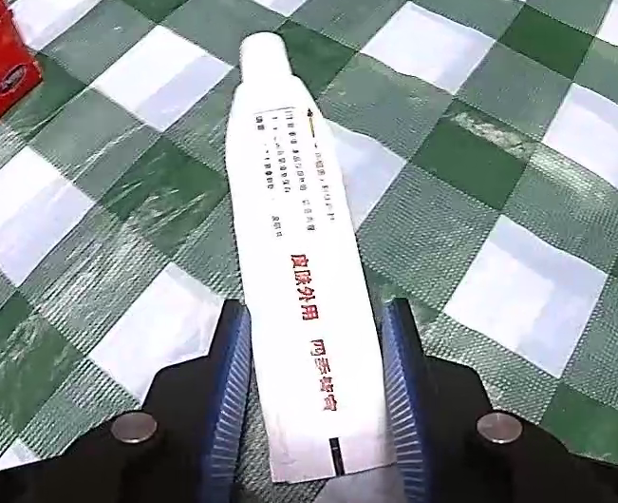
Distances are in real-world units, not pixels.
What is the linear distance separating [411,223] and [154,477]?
0.090m

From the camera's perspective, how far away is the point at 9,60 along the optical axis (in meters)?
0.150

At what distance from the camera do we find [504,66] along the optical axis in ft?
0.544

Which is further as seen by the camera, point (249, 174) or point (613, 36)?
point (613, 36)

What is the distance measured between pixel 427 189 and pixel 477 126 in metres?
0.026

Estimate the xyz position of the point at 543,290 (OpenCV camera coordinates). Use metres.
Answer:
(0.057, 0.010, 0.134)

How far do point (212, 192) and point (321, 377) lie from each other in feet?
0.187

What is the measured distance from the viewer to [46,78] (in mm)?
165

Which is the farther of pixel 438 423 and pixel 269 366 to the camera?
pixel 269 366

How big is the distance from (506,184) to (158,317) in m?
0.094

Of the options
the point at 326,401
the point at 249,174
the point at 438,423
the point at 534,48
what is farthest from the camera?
the point at 534,48

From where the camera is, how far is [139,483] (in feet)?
0.243

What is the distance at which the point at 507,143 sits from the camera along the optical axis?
0.501 feet

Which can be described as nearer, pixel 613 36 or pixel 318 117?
pixel 318 117

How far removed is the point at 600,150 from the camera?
15.2 centimetres

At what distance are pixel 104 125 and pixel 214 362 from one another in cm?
8.9

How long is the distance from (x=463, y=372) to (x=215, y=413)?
4.3 cm

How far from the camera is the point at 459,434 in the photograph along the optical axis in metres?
0.084

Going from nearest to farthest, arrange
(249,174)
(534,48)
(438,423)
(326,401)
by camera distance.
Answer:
(438,423), (326,401), (249,174), (534,48)

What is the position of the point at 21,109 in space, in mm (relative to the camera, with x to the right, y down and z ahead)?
(-89, -41, 160)

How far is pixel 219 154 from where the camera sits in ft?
0.500

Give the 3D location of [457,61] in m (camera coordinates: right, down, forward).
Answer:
(0.045, -0.057, 0.166)

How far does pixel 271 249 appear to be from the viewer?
131mm
